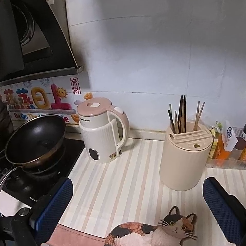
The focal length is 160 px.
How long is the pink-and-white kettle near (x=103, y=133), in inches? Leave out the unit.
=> 9.6
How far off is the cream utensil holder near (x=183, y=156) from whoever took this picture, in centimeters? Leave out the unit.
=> 39.2
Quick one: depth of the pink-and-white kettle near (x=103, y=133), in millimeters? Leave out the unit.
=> 517
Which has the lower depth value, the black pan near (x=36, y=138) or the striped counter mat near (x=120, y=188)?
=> striped counter mat
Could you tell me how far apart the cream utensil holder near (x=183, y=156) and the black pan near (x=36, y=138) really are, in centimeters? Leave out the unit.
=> 61.4
